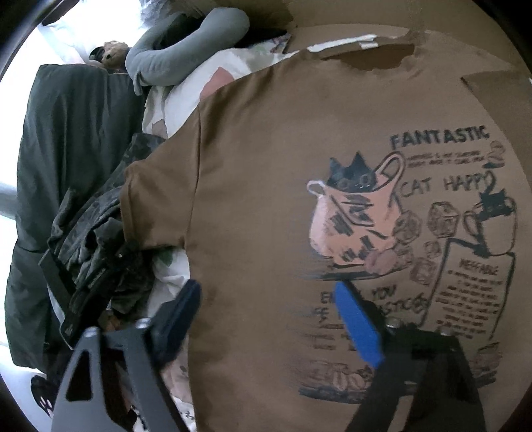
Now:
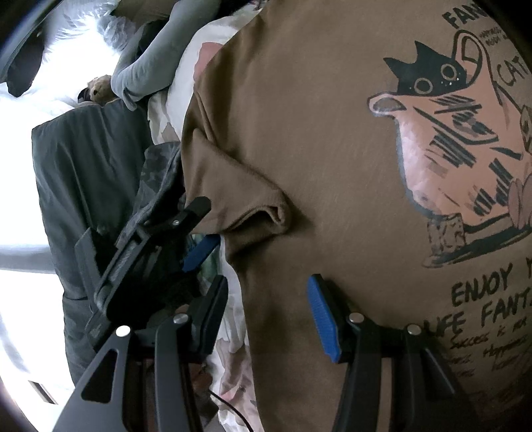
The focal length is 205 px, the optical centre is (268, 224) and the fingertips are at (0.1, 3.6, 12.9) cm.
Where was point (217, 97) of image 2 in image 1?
[212, 127]
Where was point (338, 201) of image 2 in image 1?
[267, 232]
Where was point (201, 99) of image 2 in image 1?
[200, 122]
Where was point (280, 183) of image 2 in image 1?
[232, 210]
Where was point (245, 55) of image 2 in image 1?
[248, 102]
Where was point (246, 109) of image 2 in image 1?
[228, 148]
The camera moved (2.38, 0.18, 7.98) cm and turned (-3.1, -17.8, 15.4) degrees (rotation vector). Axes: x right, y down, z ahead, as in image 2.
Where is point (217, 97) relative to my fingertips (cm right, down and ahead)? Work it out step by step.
In image 1: (212, 127)
Lens distortion: large, but it has little effect on this depth
With the camera's turn undone = (212, 127) rotated by (3.1, 17.8, -15.4) degrees = (251, 128)
Parallax in x = 251 − 217 = 34 px
Pixels from centre = 251 − 268 = -17 px
Depth = (focal length × move right − pixels from centre × move ahead) ÷ parallax = (205 × 2.38 − (-17) × 7.98) ÷ 34 = (487.9 − (-135.66)) ÷ 34 = 623.56 ÷ 34 = 18.3 cm
Right of the camera ≈ -5.4 cm
Down from the camera ≈ -13.4 cm
Offset = (right, down, depth) − fingertips = (-5.4, -13.4, 18.3) − (0.1, 3.6, 12.9) = (-5.5, -17.0, 5.4) cm
Is that point where the fingertips would close? no
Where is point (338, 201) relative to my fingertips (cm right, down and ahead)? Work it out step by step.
In image 1: (267, 232)
Lens distortion: too large to triangulate
Depth by eye ≈ 11.0 cm
Right of the camera ≈ 3.9 cm
Down from the camera ≈ -1.3 cm
Offset = (right, down, depth) − fingertips = (3.9, -1.3, 11.0) − (0.1, 3.6, 12.9) = (3.8, -4.9, -1.9) cm
Is that point where the fingertips would close? no
